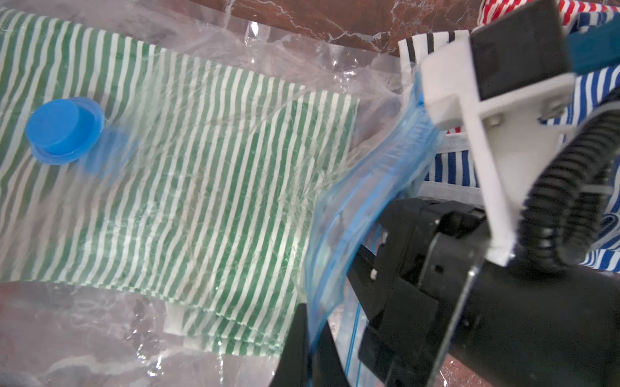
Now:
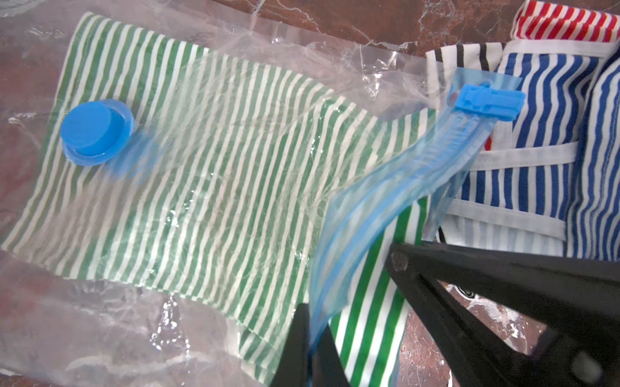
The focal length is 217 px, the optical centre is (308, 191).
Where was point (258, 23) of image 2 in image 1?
[231, 20]
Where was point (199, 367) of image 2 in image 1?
[186, 361]
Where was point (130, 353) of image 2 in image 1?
[114, 352]
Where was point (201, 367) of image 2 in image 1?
[188, 361]
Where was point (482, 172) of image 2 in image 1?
[453, 153]
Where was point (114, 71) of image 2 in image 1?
[87, 69]
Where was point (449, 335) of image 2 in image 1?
moved
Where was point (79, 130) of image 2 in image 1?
[51, 128]
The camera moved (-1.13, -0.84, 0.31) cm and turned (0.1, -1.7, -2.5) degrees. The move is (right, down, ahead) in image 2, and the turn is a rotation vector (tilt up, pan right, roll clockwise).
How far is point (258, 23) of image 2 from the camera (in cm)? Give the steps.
Same point in image 1: (231, 20)
Lens distortion: small, but non-square pixels can throw off triangulation
Estimated depth ~ 19.7 cm
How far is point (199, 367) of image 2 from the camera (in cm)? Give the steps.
Same point in image 1: (186, 361)
Lens distortion: small, but non-square pixels can throw off triangulation
Estimated depth ~ 17.7 cm
